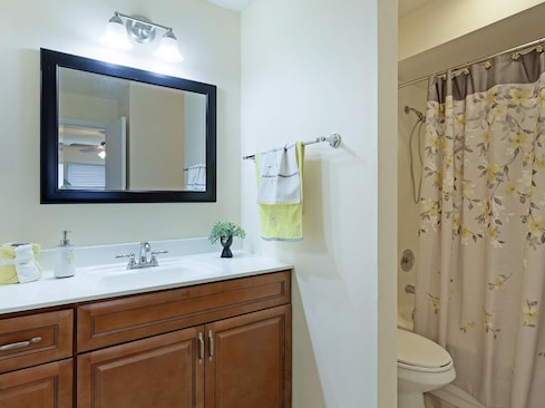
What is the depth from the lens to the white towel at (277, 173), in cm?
162.7
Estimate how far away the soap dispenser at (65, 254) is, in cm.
150.3
